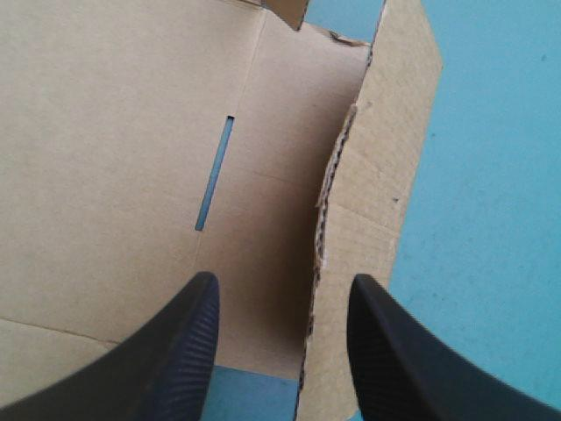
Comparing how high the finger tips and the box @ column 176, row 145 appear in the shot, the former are lower.
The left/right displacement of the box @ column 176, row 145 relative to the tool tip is 5.2 cm to the left.
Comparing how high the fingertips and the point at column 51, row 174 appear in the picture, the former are lower.
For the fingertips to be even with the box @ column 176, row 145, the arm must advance 10.5 cm.
